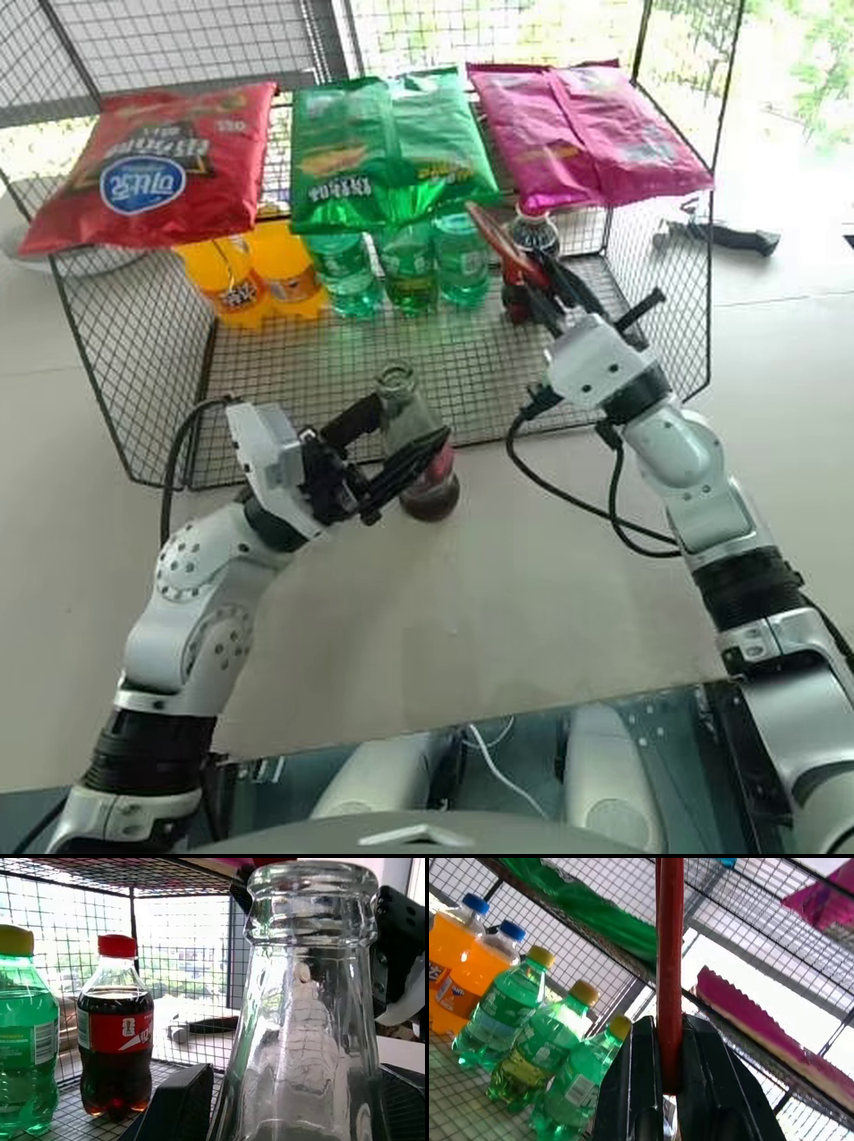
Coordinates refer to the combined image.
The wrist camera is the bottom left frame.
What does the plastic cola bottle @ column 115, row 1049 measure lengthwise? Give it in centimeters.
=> 16.3 cm
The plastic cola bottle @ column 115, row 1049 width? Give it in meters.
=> 0.060 m
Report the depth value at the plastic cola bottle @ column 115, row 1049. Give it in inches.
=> 11.6 in
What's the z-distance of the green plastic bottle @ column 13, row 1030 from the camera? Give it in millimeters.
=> 246 mm
